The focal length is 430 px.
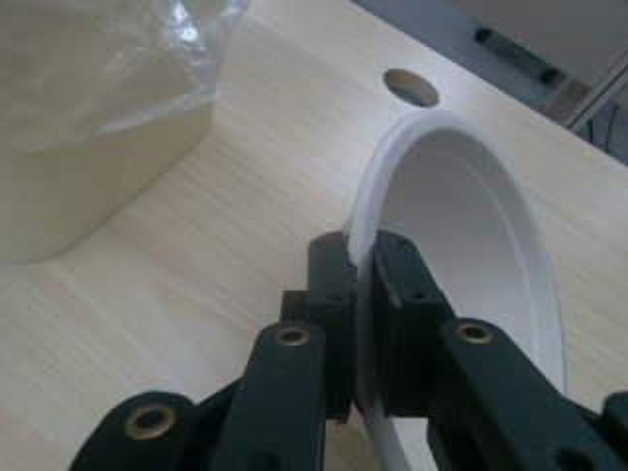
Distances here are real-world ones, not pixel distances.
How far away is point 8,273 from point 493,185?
0.21 m

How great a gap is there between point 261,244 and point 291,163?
0.06 m

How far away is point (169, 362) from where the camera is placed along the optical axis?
0.545 ft

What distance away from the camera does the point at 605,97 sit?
124.4 cm

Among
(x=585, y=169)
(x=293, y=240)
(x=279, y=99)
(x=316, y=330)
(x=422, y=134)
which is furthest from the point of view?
(x=585, y=169)

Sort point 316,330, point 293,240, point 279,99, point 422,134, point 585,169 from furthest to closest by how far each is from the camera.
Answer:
point 585,169
point 279,99
point 293,240
point 422,134
point 316,330

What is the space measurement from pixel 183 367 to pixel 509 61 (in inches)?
83.21

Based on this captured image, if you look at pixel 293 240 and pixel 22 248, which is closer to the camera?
pixel 22 248

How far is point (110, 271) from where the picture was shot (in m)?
0.18

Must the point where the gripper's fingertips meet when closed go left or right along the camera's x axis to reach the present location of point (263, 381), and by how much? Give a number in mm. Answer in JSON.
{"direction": "left", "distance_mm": 17}

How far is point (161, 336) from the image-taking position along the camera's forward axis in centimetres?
17.1

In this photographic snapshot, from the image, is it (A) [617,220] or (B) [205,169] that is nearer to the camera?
(B) [205,169]

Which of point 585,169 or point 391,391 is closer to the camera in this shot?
point 391,391

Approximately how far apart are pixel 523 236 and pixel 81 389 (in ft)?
0.64

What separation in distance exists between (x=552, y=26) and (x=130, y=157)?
1412mm

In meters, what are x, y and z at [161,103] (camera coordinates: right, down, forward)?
(-0.049, -0.043, 0.138)

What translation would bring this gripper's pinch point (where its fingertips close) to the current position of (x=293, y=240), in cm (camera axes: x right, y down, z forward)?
(-2.0, -0.4, 10.6)

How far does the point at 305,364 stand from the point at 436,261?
0.16 m

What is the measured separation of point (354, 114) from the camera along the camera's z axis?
0.973 feet

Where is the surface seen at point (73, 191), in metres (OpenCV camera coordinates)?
(-0.089, -0.016, 0.158)

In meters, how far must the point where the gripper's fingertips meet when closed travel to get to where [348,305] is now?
0.04

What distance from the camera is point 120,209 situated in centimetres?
19.8

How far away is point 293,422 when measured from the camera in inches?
2.03

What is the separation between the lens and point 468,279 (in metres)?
0.21

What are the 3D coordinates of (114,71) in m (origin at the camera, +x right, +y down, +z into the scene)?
(-0.059, -0.048, 0.125)

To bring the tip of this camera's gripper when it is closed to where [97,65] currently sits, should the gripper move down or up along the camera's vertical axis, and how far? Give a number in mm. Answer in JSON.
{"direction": "up", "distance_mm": 55}

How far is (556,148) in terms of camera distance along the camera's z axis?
1.173ft
